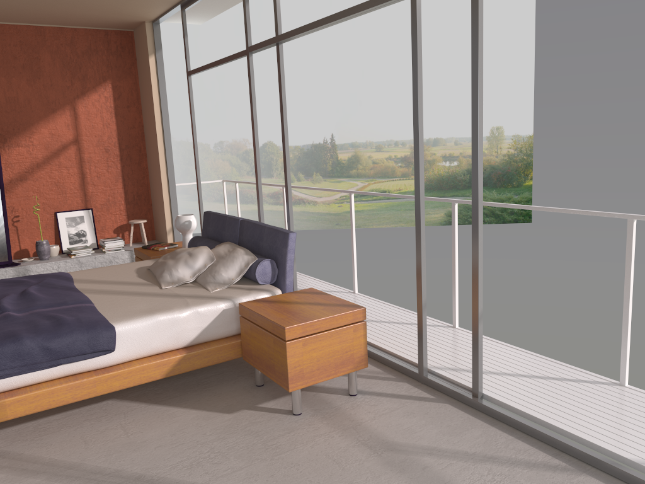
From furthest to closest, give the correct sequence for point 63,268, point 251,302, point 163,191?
point 163,191 → point 63,268 → point 251,302

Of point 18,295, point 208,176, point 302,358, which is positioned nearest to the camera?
point 302,358

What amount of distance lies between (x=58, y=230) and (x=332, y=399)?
540cm

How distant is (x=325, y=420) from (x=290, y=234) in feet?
4.43

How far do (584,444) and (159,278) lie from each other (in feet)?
9.91

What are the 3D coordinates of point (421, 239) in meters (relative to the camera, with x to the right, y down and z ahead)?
(0.61, -0.01, 3.42)

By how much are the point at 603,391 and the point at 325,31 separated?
22.0m

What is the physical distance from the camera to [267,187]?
24531 mm

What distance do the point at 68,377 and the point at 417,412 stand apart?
6.64 ft

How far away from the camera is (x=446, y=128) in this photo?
23162 millimetres

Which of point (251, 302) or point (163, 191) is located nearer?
point (251, 302)

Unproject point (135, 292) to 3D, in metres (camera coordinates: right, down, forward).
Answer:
(-1.34, 0.36, 4.02)

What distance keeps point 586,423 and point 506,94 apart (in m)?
21.8

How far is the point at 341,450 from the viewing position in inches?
113

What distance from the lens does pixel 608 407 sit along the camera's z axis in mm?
3026

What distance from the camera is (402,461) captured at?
2753 mm

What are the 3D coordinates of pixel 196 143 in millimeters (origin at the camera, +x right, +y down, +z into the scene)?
(-1492, -1164, 6597)

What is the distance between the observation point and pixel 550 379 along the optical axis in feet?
11.1

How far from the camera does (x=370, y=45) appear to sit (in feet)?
75.1

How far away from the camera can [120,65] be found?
7516 mm

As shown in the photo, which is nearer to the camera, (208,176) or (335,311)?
(335,311)

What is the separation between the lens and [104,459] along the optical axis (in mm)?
2913

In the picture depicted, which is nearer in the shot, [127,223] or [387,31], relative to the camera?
[127,223]
